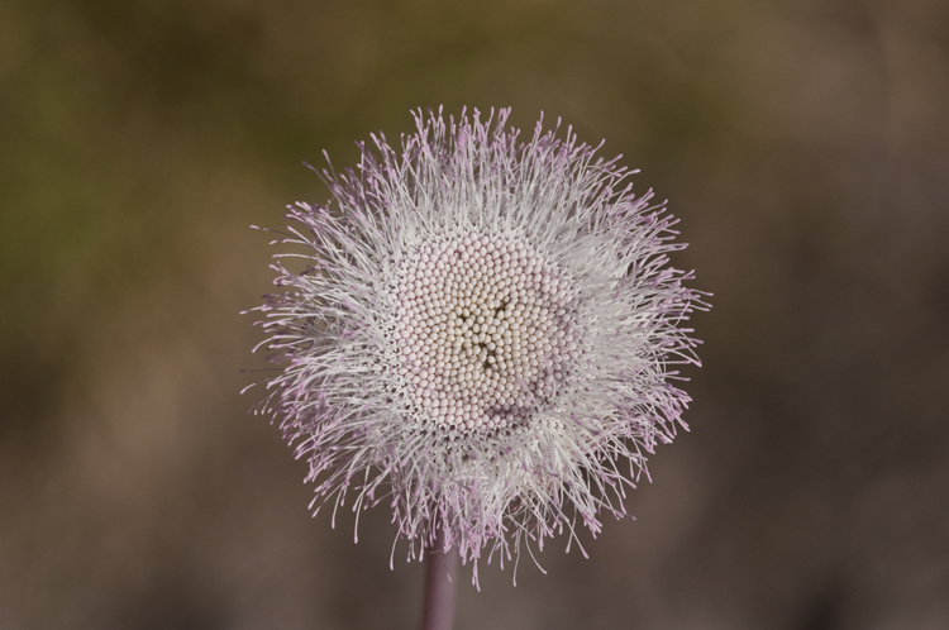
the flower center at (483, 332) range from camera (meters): 0.063
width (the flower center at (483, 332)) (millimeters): 15
